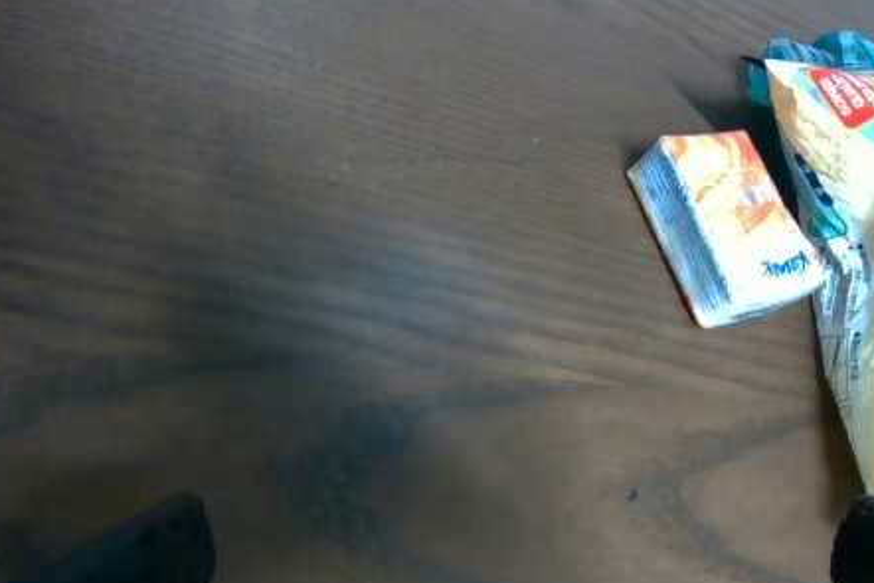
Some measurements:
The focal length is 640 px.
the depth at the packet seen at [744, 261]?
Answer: Maybe 23.5 cm.
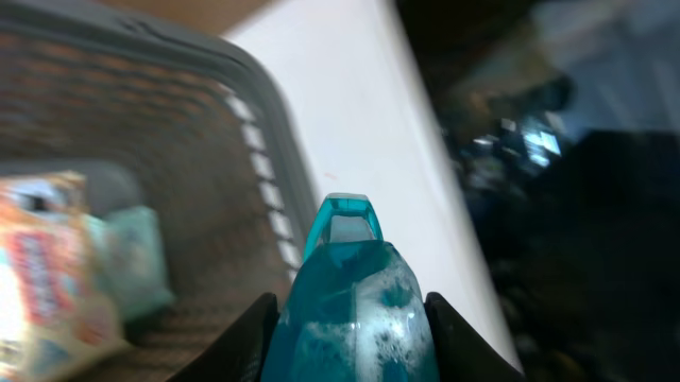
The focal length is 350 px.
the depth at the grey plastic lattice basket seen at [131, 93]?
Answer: Maybe 31.0 cm.
